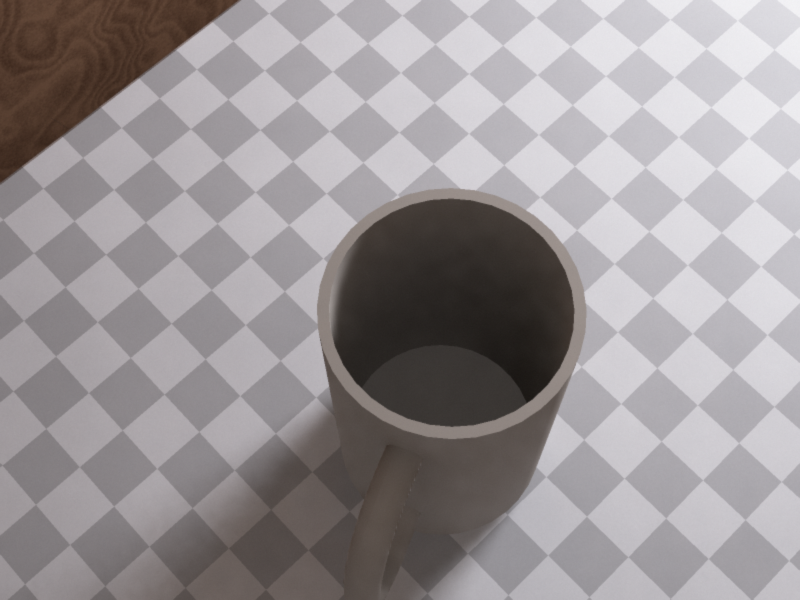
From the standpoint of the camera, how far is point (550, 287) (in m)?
0.326

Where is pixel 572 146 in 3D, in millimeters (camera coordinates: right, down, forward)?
(63, -56, 450)

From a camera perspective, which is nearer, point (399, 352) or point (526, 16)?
point (399, 352)

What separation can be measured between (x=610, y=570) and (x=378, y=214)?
15.2 cm

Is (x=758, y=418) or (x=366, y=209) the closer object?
(x=758, y=418)

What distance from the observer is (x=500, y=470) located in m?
0.332

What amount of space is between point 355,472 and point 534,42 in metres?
0.187

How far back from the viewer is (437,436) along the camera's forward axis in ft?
0.956

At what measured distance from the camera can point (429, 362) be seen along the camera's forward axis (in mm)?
415

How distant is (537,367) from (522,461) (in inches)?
1.73

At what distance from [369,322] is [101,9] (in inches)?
10.76

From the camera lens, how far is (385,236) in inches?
12.77

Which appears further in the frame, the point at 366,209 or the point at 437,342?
the point at 366,209

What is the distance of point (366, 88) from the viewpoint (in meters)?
0.460

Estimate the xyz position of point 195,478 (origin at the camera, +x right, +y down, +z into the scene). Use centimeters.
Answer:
(-6.7, 5.9, 40.4)

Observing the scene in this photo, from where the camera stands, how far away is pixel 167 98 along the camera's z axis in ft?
1.505

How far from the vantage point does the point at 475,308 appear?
0.381 metres

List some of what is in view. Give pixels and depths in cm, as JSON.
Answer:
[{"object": "mug", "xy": [443, 353], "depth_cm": 41.6}]
